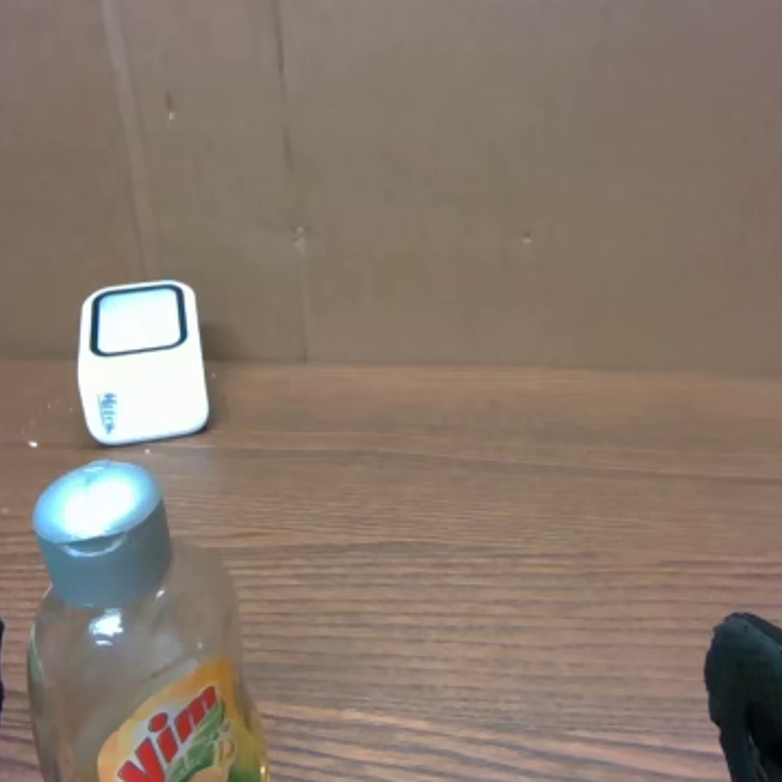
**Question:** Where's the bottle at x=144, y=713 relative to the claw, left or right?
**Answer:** left

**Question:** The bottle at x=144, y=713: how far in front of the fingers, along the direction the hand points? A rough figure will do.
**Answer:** 6 cm

